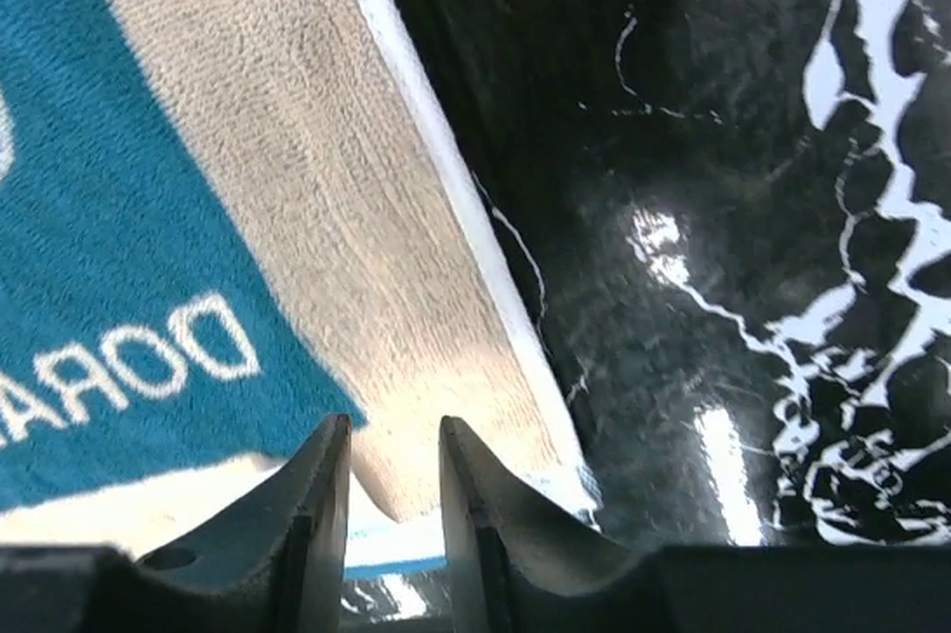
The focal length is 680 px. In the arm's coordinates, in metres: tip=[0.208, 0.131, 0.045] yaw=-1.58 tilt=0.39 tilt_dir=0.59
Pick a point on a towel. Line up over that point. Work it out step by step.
Towel: at (164, 223)
Going straight down, the gripper lands at: (421, 359)
Gap right in the image: about -0.063 m
Gap up in the image: about 0.034 m
Image right, in the arm's axes = (cos(yaw), sin(yaw)) = (cos(-1.58), sin(-1.58)) = (-0.009, -1.000)
Image up, in the arm's axes = (-sin(yaw), cos(yaw)) = (1.000, -0.009)
Move = gap right * image right + gap up * image up = -0.063 * (-0.009, -1.000) + 0.034 * (1.000, -0.009) = (0.035, 0.063) m
New position = tip + move = (0.208, 0.131) + (0.035, 0.063) = (0.243, 0.194) m
Distance to move = sqrt(0.035^2 + 0.063^2) = 0.072 m
Lined up already (within 0.02 m)? 0.072 >= 0.02, so no
